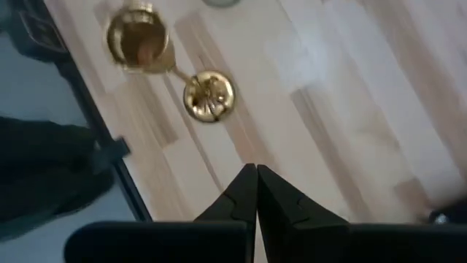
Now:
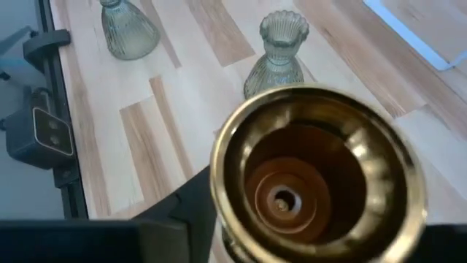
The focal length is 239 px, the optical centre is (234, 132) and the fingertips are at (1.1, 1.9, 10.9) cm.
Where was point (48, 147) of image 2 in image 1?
[44, 45]
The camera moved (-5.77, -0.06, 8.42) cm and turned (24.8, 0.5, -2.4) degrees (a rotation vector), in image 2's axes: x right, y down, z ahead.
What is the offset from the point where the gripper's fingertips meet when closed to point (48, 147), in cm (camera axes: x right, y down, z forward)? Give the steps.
In image 1: (44, 45)
Lens distortion: small
Without the rotation = (44, 45) rotated by (-24.8, -0.5, 2.4) degrees = (54, 144)
Shift in x = 54 - 48 = 6 px, too small to triangulate
Estimated depth ≈ 21.3 cm
Right of the camera ≈ -16.8 cm
Down from the camera ≈ 1.3 cm
Offset = (right, down, depth) - fingertips = (-16.8, 1.3, 21.3) - (1.1, 1.9, 10.9) = (-17.9, -0.6, 10.4) cm
If I closed now, would that point be between the fingertips? no
